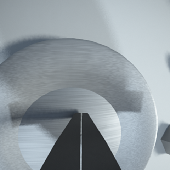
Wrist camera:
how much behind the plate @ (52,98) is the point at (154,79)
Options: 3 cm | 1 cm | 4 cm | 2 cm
4 cm
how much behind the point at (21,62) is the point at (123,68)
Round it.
3 cm
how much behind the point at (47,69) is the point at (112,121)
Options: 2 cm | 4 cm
2 cm
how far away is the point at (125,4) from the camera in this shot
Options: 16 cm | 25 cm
16 cm
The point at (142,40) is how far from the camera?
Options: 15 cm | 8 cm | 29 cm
15 cm
